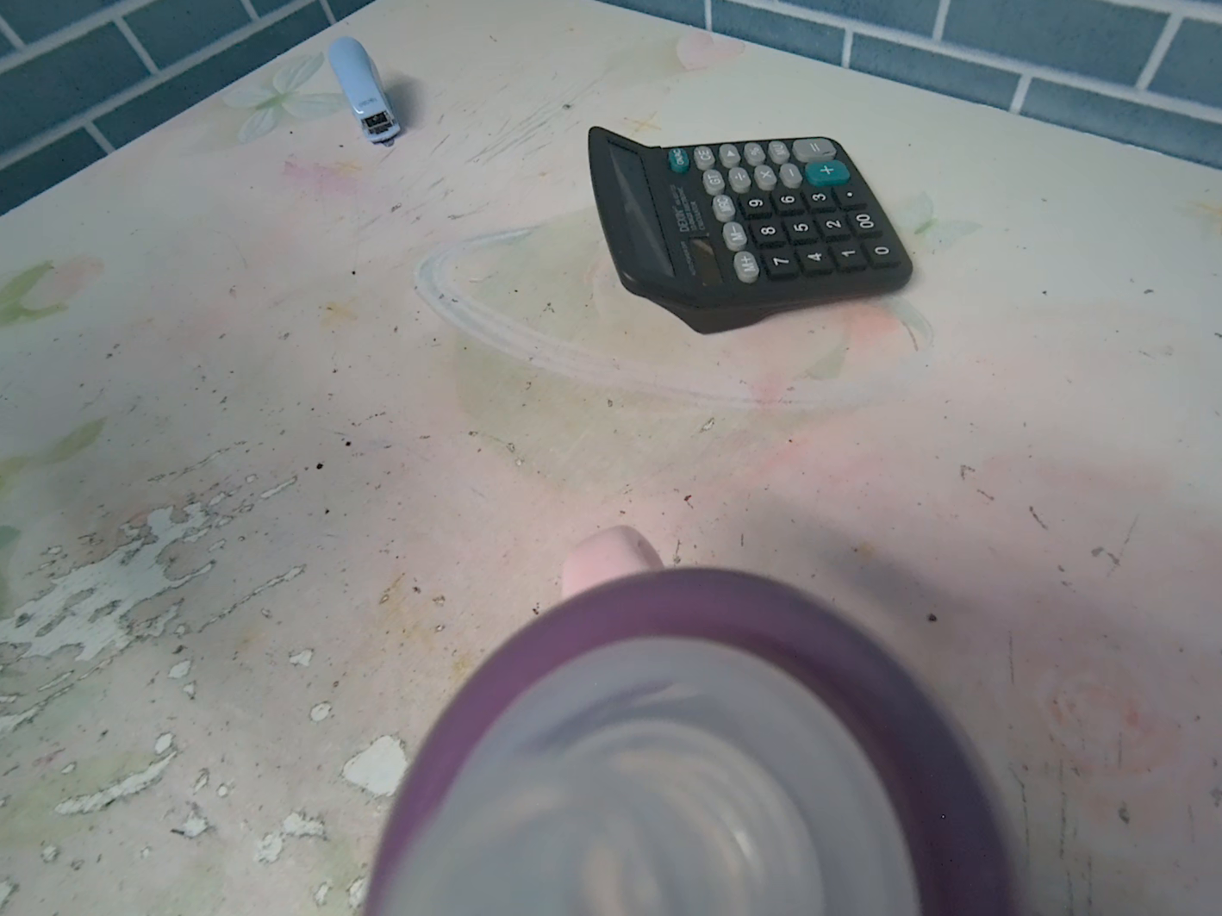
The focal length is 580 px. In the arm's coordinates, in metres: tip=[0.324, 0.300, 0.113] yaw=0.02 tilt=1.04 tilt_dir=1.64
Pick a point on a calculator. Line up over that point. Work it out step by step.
Calculator: pixel (747, 229)
Going straight down, the gripper lands at: (716, 868)
Offset right in the picture: about 0.023 m
Offset up in the picture: about 0.254 m
Picture right, in the arm's axes = (cos(yaw), sin(yaw)) = (cos(0.02), sin(0.02)) = (1.000, 0.020)
Picture up, in the arm's axes = (-sin(yaw), cos(yaw)) = (-0.020, 1.000)
Move = offset right * picture right + offset up * picture up = 0.023 * (1.000, 0.020) + 0.254 * (-0.020, 1.000) = (0.018, 0.254) m
Goal = tip + move = (0.324, 0.300) + (0.018, 0.254) = (0.342, 0.554) m
Length of the move = sqrt(0.018^2 + 0.254^2) = 0.255 m
Lined up before the move (within 0.02 m)? 0.255 >= 0.02, so no
